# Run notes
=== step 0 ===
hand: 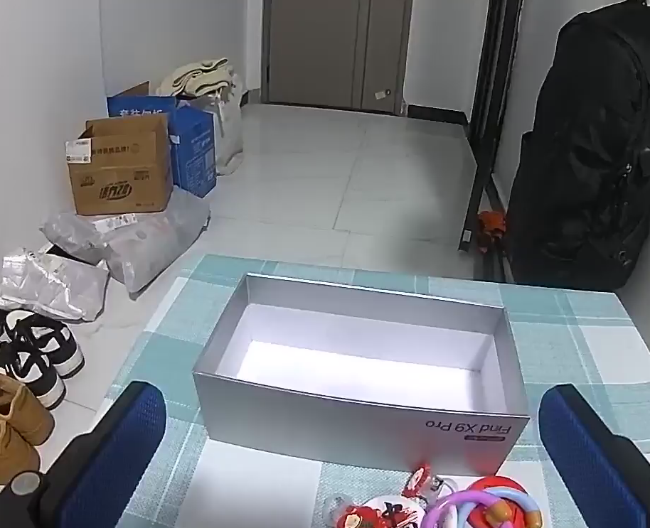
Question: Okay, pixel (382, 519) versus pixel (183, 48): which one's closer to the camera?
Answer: Pixel (382, 519)

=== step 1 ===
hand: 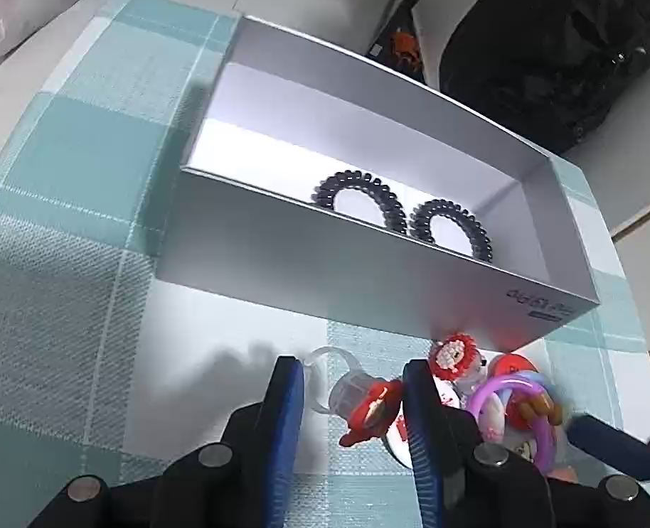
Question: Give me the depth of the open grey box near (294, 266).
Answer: 14.5 cm

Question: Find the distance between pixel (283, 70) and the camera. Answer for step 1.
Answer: 18.2 cm

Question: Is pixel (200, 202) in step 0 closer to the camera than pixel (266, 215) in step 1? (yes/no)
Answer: No

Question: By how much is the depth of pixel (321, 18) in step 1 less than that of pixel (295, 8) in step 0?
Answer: 104.0 cm

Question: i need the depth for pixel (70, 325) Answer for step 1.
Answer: 13.2 cm

